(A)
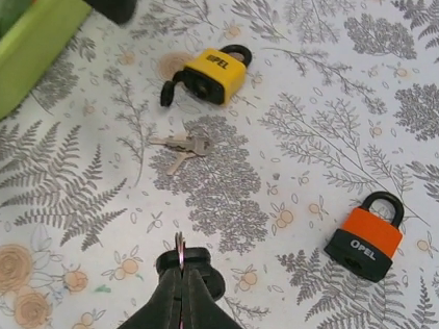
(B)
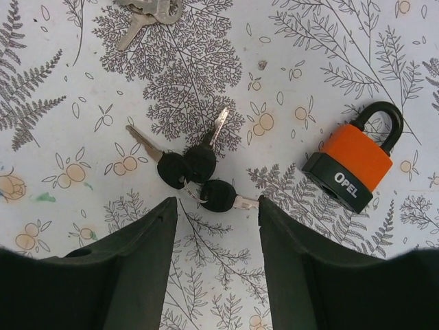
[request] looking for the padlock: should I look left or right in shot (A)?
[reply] right
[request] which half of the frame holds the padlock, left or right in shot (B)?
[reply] right
